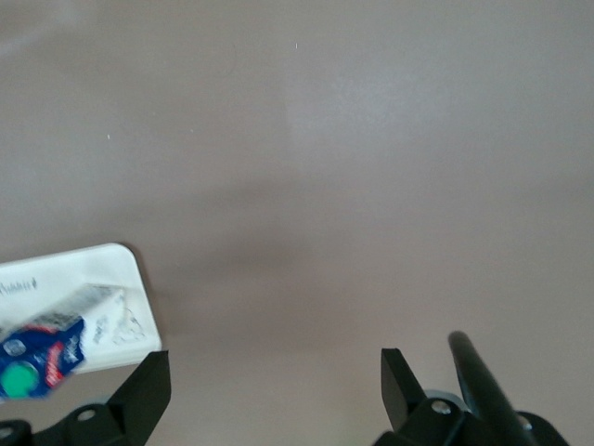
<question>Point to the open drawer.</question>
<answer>I can't see the open drawer here.</answer>
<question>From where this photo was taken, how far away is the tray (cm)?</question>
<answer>The camera is 61.2 cm from the tray.</answer>
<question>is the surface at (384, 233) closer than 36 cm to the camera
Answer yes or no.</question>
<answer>no</answer>
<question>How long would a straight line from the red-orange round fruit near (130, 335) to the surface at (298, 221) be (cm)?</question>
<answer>I don't see the red-orange round fruit anywhere in the frame.</answer>
